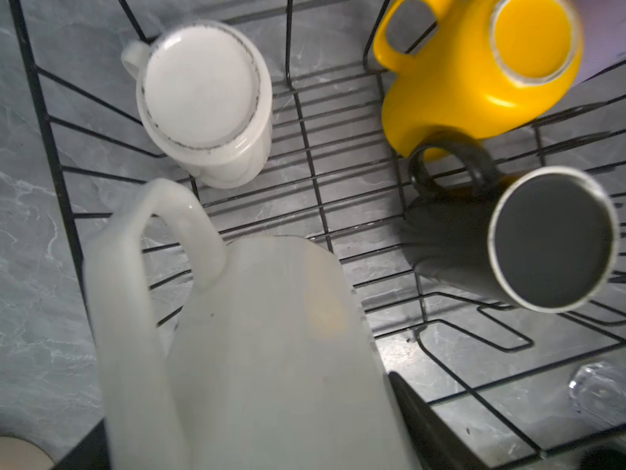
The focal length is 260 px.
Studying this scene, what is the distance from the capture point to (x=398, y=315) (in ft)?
0.95

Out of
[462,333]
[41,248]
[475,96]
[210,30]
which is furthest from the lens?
[462,333]

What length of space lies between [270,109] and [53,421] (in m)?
0.34

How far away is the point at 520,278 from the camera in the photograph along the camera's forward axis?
17.1cm

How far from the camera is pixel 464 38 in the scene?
163 mm

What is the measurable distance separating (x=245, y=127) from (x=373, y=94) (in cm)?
18.0

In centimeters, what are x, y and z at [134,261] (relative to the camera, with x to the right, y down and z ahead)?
(-3.8, 0.5, 5.1)

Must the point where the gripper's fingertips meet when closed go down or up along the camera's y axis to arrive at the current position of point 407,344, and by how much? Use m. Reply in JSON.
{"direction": "down", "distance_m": 0.056}

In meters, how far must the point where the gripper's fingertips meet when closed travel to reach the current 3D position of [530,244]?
0.17

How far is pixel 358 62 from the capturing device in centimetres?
27.7

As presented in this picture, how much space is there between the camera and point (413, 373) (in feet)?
0.97

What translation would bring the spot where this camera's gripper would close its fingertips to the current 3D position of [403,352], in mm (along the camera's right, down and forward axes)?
(107, 64, 200)

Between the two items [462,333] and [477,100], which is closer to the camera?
[477,100]

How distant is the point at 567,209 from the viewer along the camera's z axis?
0.18 m

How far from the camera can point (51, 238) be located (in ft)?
0.72

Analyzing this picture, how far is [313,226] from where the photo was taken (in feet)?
0.89

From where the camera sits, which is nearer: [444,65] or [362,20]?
[444,65]

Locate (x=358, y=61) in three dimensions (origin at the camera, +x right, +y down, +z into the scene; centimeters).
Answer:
(4.4, -16.5, 27.7)

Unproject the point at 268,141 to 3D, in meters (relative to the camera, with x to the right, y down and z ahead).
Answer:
(-0.035, -0.067, 0.200)

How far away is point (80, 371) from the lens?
0.737ft

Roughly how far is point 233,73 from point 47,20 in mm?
237

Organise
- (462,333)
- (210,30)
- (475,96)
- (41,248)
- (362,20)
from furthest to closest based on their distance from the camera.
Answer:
1. (462,333)
2. (362,20)
3. (41,248)
4. (475,96)
5. (210,30)

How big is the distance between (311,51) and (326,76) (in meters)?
0.03

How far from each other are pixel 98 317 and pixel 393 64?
0.849ft

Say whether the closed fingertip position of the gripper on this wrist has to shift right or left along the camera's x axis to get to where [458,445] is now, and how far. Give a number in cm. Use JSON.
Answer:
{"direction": "right", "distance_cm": 5.1}

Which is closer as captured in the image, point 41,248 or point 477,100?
point 477,100

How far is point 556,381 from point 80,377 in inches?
19.74
